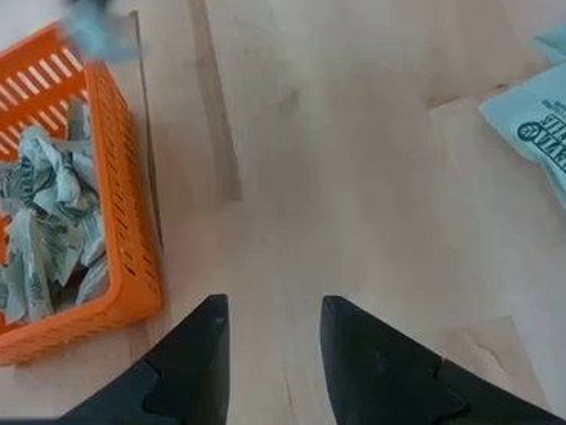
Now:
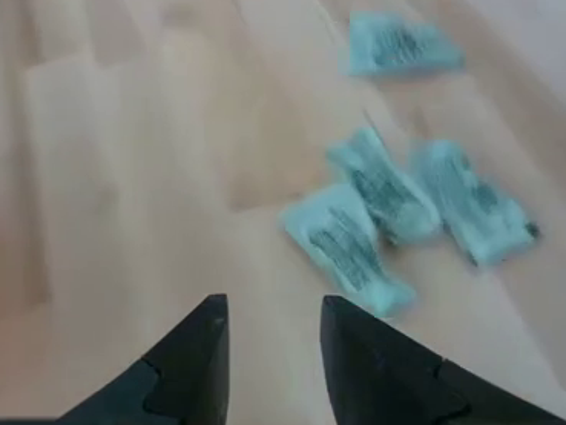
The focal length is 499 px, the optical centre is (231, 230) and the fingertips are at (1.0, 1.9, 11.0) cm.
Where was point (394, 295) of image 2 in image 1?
out of view
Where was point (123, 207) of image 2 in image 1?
[307, 110]
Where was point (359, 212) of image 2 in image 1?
out of view
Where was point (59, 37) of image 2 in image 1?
out of view
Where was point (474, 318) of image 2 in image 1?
out of view
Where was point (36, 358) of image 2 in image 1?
[231, 252]
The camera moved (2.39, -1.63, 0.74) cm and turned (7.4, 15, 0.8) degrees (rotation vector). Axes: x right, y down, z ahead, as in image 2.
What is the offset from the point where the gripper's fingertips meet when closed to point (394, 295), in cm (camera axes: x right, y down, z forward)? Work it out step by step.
Match in image 1: out of view, so can't triangulate
Estimated depth ≈ 19.2 cm
Right of the camera = (x - centre x) * depth / focal length = (394 - 231) * 19.2 / 499 = 6.3 cm
Down from the camera = (y - centre y) * depth / focal length = (295 - 230) * 19.2 / 499 = 2.5 cm
From the fingertips = (right, down, depth) - fingertips = (6.3, 2.5, 19.2) - (1.0, 1.9, 11.0) = (5.3, 0.6, 8.2) cm
Is that point where the fingertips would close? no
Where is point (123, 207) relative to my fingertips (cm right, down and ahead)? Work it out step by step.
Match in image 1: (307, 110)
Lens distortion: small
With the camera's turn undone = (307, 110) rotated by (-7.4, -15, -0.8) degrees = (174, 177)
Shift in x = 174 - 123 = 51 px
Pixels from centre = 174 - 231 = -57 px
Depth = (focal length * move right - pixels from centre * move ahead) / shift = (499 * 2.39 - (-57) * 0.74) / 51 = (1192.61 - (-42.18)) / 51 = 1234.79 / 51 = 24.2 cm
Right of the camera = (x - centre x) * depth / focal length = (123 - 231) * 24.2 / 499 = -5.2 cm
Down from the camera = (y - centre y) * depth / focal length = (207 - 230) * 24.2 / 499 = -1.1 cm
From the fingertips = (right, down, depth) - fingertips = (-5.2, -1.1, 24.2) - (1.0, 1.9, 11.0) = (-6.2, -3.0, 13.2) cm
Is that point where the fingertips would close? no
